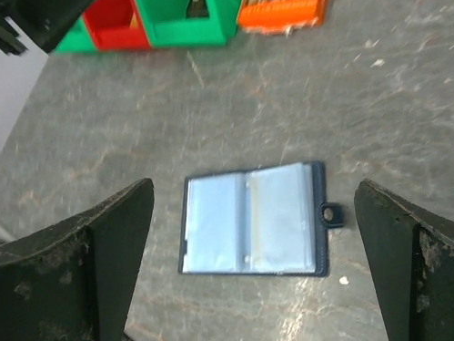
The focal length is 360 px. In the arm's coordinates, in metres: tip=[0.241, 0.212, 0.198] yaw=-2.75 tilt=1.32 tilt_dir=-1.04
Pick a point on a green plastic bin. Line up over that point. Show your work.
Green plastic bin: at (190, 36)
Going straight down, the gripper lands at: (356, 241)
Error right in the picture ≈ -0.160 m
Error up in the picture ≈ 0.248 m
Picture right, in the arm's axes = (cos(yaw), sin(yaw)) = (cos(-2.75), sin(-2.75)) = (-0.924, -0.382)
Picture up, in the arm's axes = (-sin(yaw), cos(yaw)) = (0.382, -0.924)
Move = error right × picture right + error up × picture up = -0.160 × (-0.924, -0.382) + 0.248 × (0.382, -0.924) = (0.243, -0.168) m
New position = tip + move = (0.241, 0.212) + (0.243, -0.168) = (0.484, 0.044) m
Distance to move = √(0.243² + (-0.168)²) = 0.295 m
Already lined up (within 0.02 m)? 0.295 ≥ 0.02, so no
